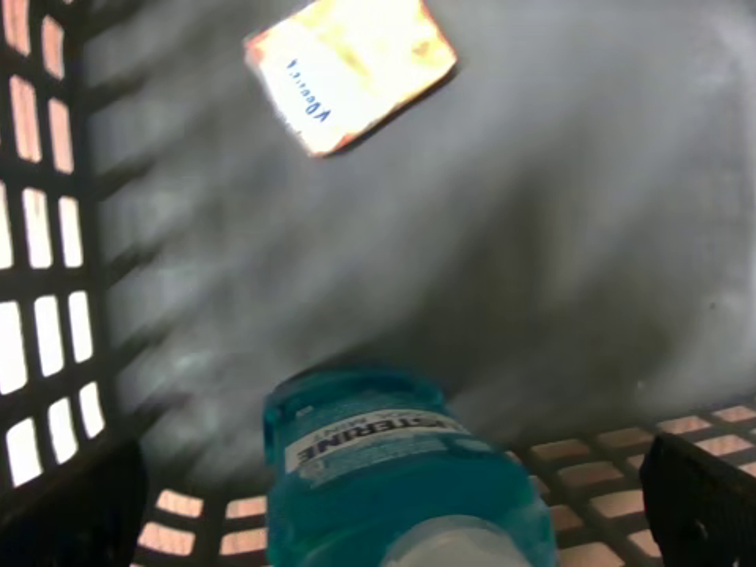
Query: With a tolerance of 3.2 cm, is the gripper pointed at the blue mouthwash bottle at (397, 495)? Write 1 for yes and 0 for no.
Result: 1
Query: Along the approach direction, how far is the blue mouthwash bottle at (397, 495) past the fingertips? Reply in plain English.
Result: The blue mouthwash bottle at (397, 495) is 1.0 cm ahead.
